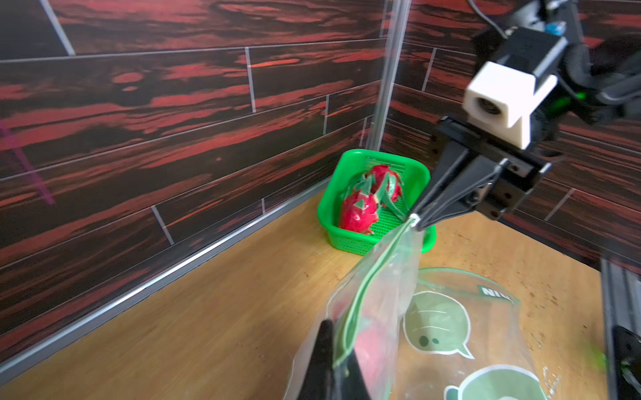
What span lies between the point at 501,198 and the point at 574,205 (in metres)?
0.594

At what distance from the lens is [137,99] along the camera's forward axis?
32.1cm

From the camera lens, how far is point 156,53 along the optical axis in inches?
12.39

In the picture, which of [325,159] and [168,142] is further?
[325,159]

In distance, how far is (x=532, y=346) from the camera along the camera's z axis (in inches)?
16.49

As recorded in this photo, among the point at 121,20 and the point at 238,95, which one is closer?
the point at 121,20

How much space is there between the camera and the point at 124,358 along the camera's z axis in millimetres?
362

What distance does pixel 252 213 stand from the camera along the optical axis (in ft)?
1.970

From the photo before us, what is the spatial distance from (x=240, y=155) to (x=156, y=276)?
0.964 ft

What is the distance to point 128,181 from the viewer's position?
0.357 meters

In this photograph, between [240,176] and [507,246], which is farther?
[507,246]

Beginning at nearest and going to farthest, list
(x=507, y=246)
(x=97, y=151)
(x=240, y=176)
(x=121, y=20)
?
(x=121, y=20)
(x=97, y=151)
(x=240, y=176)
(x=507, y=246)

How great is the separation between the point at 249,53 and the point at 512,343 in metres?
0.612

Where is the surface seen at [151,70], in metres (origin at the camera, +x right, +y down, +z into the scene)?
(-0.251, -0.176, 0.319)

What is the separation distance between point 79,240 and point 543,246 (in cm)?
99.6

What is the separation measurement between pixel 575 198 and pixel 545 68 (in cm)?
66.9

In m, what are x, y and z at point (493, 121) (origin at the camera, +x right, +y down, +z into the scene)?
(0.116, -0.053, 0.158)

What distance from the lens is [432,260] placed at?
54.7 centimetres

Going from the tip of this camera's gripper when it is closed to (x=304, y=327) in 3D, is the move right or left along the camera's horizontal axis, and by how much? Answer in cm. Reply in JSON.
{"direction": "left", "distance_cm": 4.4}

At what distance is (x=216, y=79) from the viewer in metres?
0.387

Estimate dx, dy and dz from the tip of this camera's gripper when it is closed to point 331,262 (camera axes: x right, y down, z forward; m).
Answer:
(0.008, 0.081, 0.430)

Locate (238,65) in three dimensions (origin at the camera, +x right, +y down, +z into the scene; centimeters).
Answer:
(-16.2, -23.1, 40.1)

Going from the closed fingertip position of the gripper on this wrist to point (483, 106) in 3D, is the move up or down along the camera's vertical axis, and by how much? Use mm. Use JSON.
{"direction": "up", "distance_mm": 113}

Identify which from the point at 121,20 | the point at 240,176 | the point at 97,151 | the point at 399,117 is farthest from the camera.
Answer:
the point at 399,117

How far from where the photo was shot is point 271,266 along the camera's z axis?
50.6 cm

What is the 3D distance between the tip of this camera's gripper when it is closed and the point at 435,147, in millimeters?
209

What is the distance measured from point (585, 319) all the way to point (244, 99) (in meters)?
0.814
